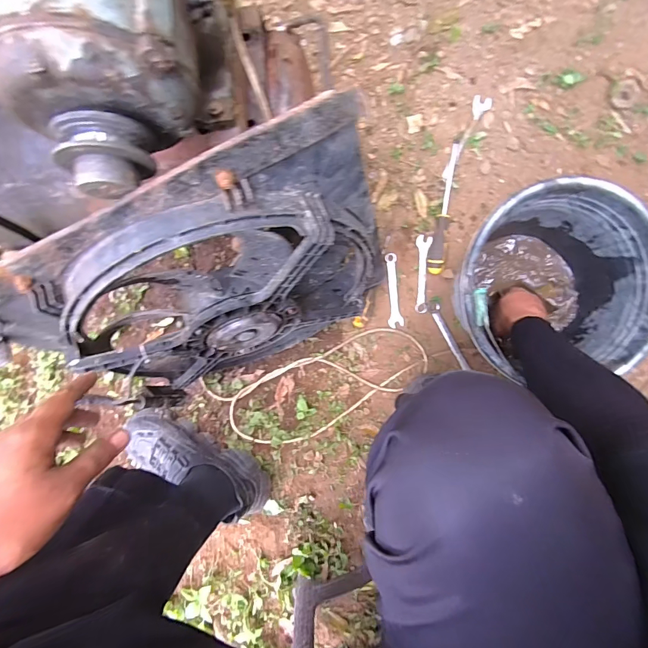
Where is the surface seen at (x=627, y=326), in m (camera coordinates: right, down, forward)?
(0.427, 0.003, 0.530)

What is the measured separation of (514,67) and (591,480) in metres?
0.73

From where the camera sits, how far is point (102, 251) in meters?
0.34

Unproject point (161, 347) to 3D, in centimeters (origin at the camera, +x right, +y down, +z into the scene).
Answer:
(-20.0, 2.9, 46.3)

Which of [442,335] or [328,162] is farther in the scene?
[442,335]

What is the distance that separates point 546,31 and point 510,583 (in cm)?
84.7

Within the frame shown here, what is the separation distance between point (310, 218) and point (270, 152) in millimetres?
74

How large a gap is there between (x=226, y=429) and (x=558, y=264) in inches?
26.72

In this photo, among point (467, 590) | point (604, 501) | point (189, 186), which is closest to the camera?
point (467, 590)

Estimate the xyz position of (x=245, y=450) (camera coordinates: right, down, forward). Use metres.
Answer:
(-0.153, 0.246, 0.732)

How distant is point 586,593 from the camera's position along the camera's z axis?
19.7 cm

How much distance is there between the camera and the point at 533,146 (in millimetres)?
682

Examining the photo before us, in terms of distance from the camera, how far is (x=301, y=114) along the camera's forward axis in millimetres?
294

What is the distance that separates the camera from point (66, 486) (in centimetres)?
25.8

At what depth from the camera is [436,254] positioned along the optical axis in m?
0.69

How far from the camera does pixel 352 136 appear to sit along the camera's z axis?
347mm

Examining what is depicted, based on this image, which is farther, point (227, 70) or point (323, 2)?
point (323, 2)

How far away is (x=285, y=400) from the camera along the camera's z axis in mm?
730

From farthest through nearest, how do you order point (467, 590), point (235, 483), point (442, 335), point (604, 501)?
point (442, 335) > point (235, 483) > point (604, 501) > point (467, 590)

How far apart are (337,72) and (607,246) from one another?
550 mm

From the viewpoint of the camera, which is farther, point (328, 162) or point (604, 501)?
point (328, 162)

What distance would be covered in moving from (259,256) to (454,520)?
331mm

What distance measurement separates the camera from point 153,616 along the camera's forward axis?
0.39 meters
